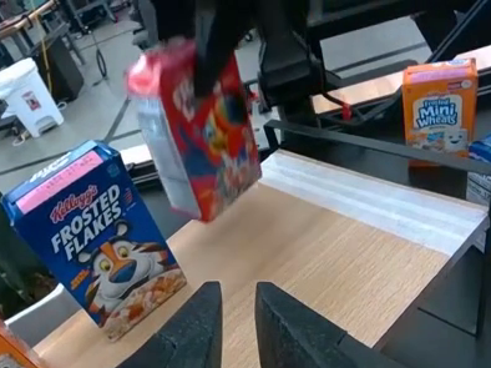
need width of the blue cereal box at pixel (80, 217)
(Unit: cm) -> About 7.1 cm
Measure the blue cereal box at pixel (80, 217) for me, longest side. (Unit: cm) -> About 12.4 cm
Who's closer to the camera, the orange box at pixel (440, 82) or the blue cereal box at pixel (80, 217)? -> The blue cereal box
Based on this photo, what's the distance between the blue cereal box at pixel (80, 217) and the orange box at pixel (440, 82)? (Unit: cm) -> About 41.7 cm
